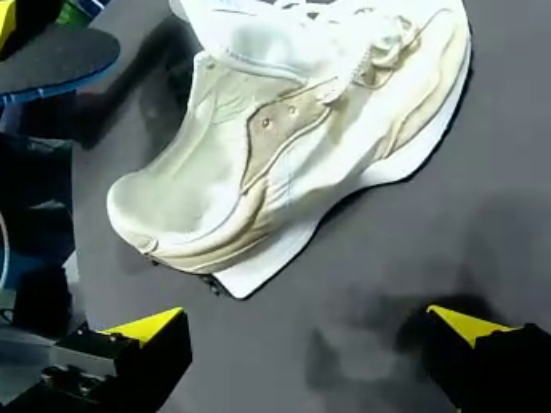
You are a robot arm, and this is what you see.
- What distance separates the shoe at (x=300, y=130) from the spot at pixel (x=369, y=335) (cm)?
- ~13.7 cm
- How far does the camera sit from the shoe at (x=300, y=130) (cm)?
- ~16.5 cm
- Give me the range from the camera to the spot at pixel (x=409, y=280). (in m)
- ~0.200 m
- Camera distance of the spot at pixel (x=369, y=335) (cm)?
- ~20.4 cm
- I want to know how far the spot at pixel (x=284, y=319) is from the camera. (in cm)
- ~23.8 cm
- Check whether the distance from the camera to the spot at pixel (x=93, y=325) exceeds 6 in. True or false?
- true
